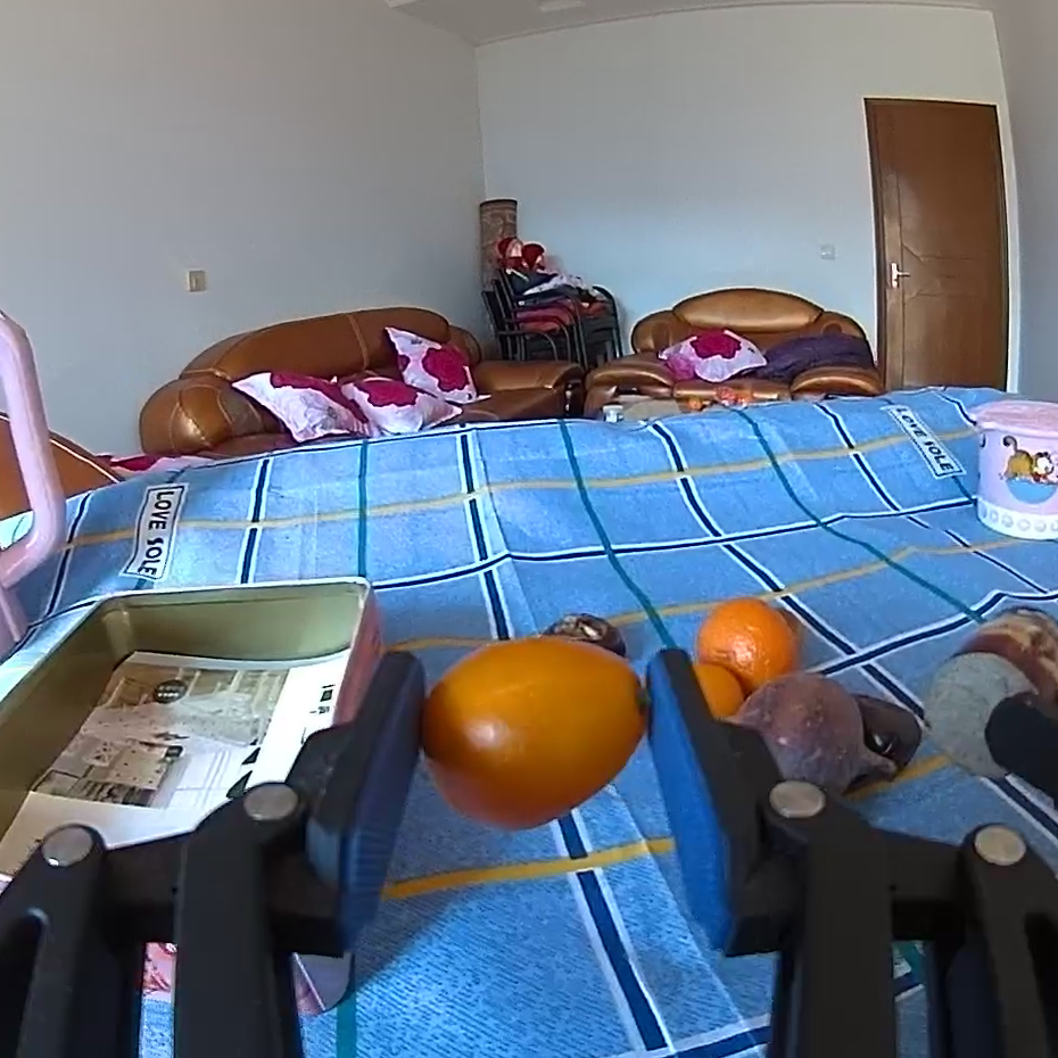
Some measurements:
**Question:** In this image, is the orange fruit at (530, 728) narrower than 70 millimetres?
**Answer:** Yep.

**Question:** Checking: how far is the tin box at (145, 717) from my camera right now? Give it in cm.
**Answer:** 28.3 centimetres.

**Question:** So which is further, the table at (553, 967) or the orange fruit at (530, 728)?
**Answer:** The table.

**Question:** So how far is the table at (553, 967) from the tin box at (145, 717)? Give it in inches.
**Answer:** 9.0 inches.

